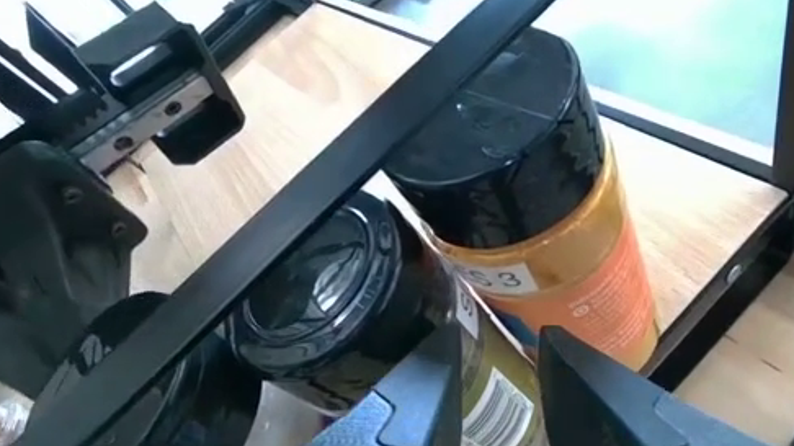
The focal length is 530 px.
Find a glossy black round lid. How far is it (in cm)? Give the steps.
Pixel: (495, 170)
Edge pixels: (433, 228), (586, 85)
Size in pixels = sqrt((586 - 433)^2 + (228 - 85)^2) = 209 px
Real size: about 4.1 cm
Depth = focal length * real size / size in pixels = 530 * 4.1 / 209 = 10.4 cm
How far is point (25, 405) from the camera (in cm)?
33.1
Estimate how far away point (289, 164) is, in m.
0.331
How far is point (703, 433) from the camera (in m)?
0.062
